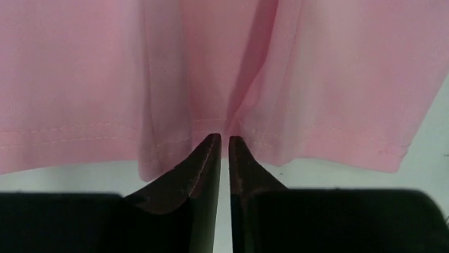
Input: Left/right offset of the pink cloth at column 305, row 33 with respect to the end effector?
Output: 37 millimeters right.
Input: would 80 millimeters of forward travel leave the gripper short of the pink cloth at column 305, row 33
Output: No.
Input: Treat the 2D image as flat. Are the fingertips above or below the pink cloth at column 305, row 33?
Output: Below.
